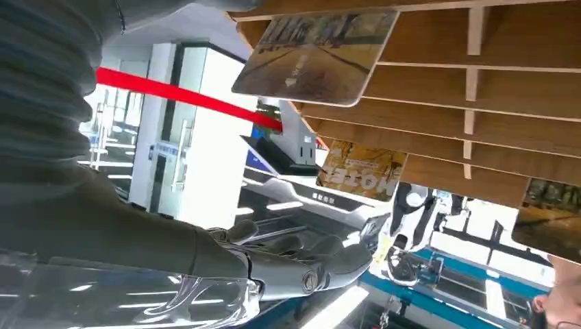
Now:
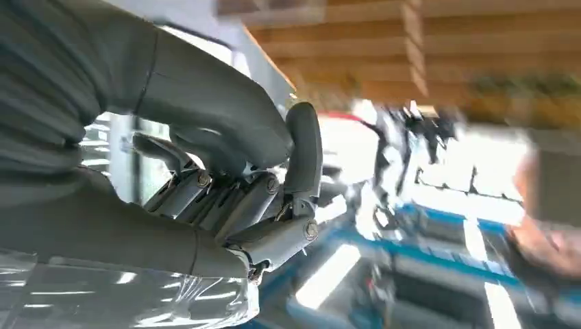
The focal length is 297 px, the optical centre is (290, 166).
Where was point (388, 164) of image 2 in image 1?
[410, 208]
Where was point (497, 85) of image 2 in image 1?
[567, 200]
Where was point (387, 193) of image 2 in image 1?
[406, 238]
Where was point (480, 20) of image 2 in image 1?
[556, 131]
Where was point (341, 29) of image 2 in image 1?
[388, 111]
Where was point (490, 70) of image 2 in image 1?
[560, 181]
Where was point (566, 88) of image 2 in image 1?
out of view
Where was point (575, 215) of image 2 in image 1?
out of view
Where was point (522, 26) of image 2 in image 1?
out of view
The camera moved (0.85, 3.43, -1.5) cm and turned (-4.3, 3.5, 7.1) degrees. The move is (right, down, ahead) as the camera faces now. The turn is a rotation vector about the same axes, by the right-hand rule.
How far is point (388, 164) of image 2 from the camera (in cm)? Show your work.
Match in image 1: (410, 208)
Lens distortion: small
Without the rotation = (410, 208) rotated by (4.3, -3.5, -7.1) degrees = (392, 171)
Disparity in y = 171 - 164 = 7 px, too small to triangulate
Depth by eye ~ 189.7 cm
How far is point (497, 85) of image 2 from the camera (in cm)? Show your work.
Match in image 1: (567, 200)
Lens distortion: small
Without the rotation = (567, 200) rotated by (4.3, -3.5, -7.1) degrees = (535, 145)
Disparity in y = 145 - 85 = 60 px
Pixels from centre = 145 - 166 = -21 px
Depth = (focal length * move down - pixels from centre * move ahead) / disparity = (297 * 3.43 - (-21) * (-1.5)) / 60 = (1018.71 - 31.5) / 60 = 987.21 / 60 = 16.5 cm
